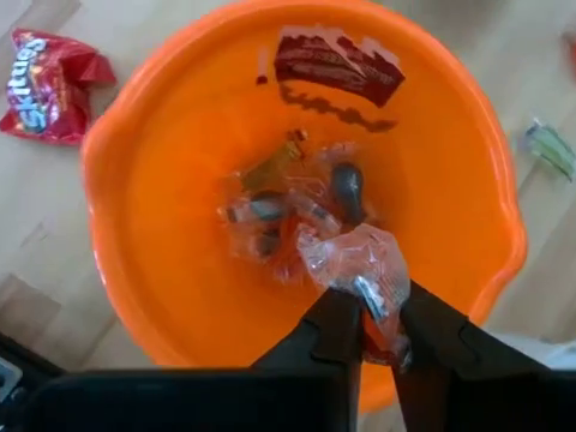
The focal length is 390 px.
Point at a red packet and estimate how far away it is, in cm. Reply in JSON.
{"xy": [59, 65], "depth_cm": 22.6}
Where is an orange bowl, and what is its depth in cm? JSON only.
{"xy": [195, 124], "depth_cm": 17.6}
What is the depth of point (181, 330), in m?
0.151
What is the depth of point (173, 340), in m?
0.144
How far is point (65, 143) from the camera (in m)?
0.240
